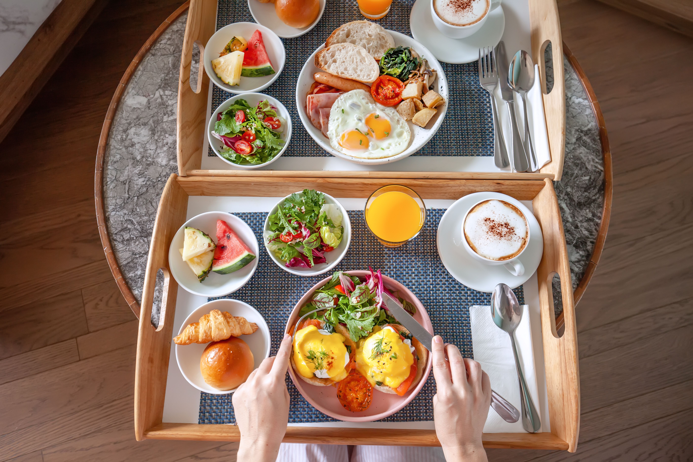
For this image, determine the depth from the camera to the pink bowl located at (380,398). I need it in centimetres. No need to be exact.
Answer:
64 cm
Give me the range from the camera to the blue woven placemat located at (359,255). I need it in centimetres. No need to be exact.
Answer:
70 cm
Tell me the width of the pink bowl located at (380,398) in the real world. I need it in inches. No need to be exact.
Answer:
7 in
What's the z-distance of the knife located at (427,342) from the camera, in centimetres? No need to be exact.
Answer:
63 cm
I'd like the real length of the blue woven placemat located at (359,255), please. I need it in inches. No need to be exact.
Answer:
18 in
